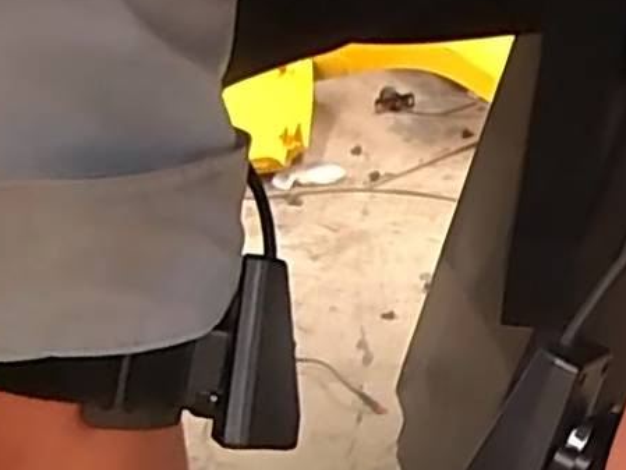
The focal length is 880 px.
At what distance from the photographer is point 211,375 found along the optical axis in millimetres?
302

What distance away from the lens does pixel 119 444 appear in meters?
0.281

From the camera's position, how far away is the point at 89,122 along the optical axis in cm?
25.6

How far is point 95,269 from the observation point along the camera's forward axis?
9.69 inches

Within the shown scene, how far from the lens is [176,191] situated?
0.851 feet

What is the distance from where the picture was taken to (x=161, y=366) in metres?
0.279

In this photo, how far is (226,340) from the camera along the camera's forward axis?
306 mm

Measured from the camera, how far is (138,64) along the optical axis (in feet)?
0.854

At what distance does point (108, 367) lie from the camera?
27.1 centimetres
